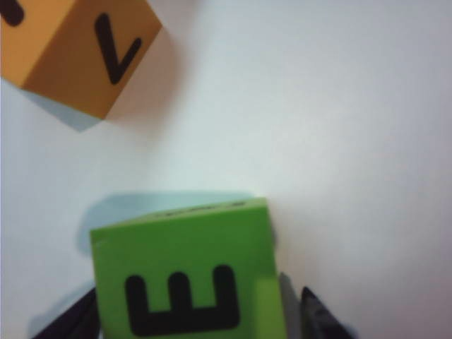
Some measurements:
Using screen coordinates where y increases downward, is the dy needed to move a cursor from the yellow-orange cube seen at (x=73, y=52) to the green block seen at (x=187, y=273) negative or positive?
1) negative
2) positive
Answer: 2
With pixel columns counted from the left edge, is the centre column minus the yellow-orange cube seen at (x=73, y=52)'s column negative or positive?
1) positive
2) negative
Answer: 1
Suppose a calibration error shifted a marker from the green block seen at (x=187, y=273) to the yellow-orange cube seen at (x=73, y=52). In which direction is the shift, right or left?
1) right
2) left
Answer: 2
